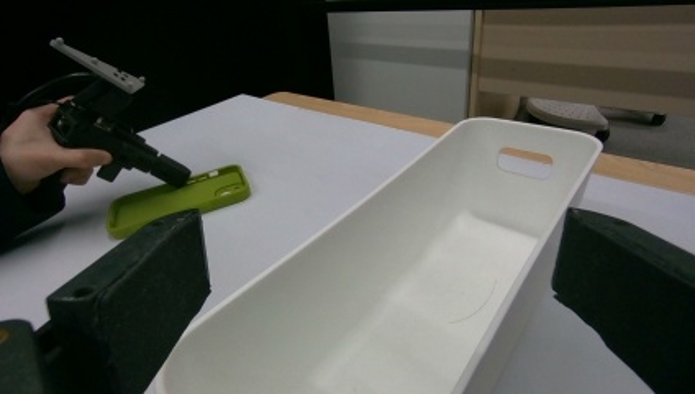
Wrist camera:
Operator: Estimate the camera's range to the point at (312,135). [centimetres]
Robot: 53.5 cm
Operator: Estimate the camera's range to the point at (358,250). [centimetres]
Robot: 21.7 cm
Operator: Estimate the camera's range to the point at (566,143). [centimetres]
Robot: 25.2 cm
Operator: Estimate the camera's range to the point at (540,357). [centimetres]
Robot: 21.4 cm
